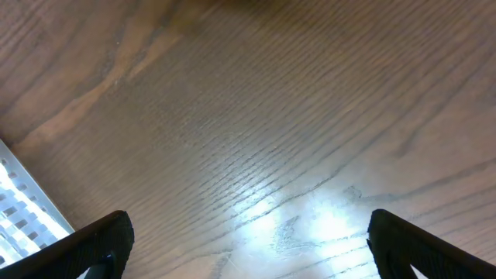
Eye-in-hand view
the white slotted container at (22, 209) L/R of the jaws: left
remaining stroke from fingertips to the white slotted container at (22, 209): 103 millimeters
